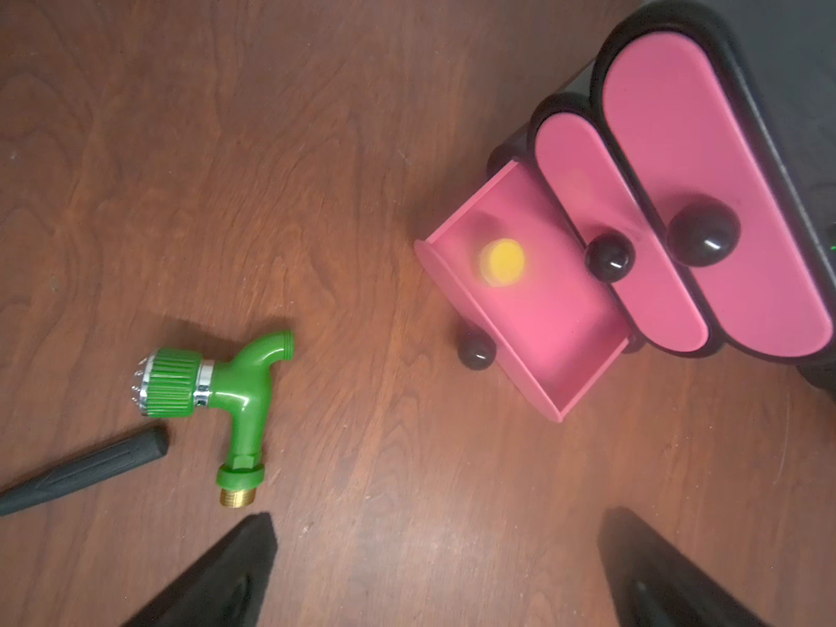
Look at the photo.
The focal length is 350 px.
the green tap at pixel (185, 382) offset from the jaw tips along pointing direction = 0.102m
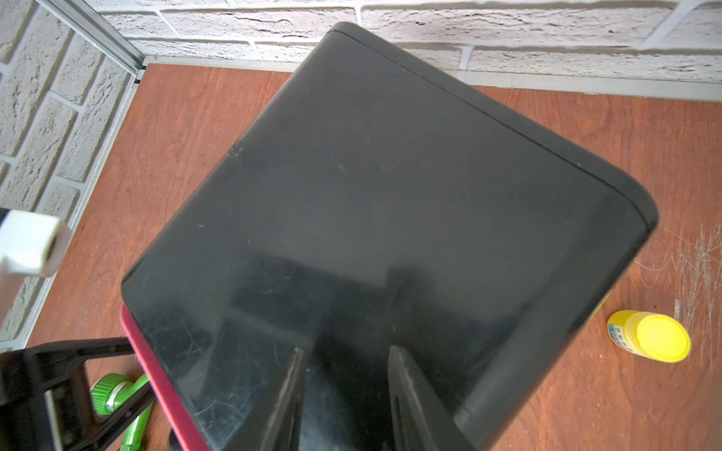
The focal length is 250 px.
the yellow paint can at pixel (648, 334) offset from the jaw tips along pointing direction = 0.081m
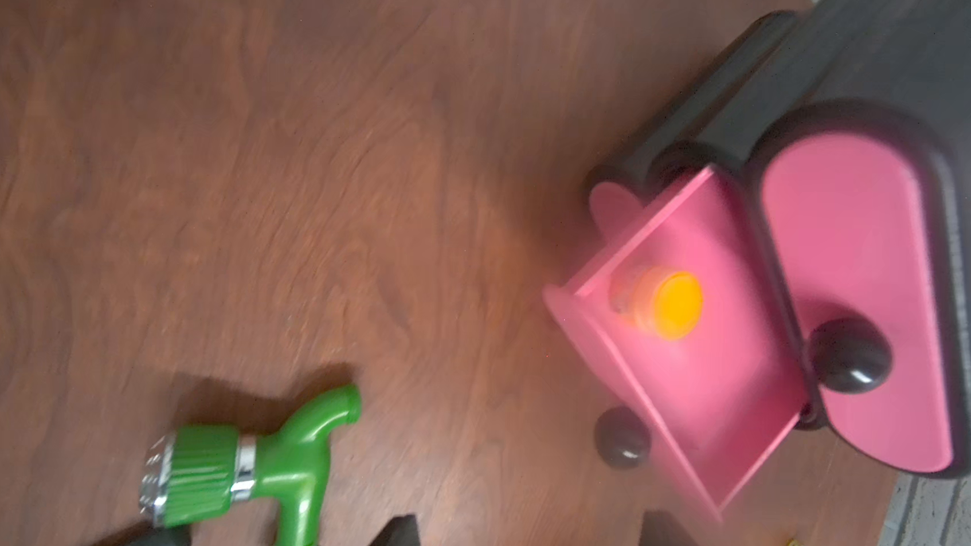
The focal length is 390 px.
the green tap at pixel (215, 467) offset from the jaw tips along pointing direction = 0.056m
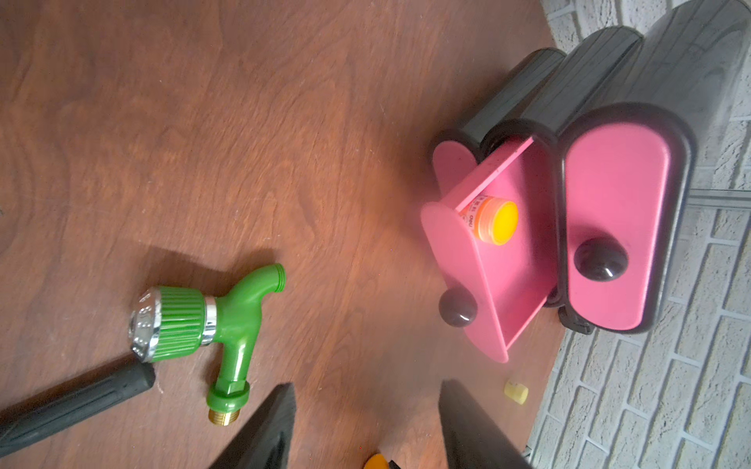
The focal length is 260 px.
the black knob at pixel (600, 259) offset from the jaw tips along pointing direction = 0.103m
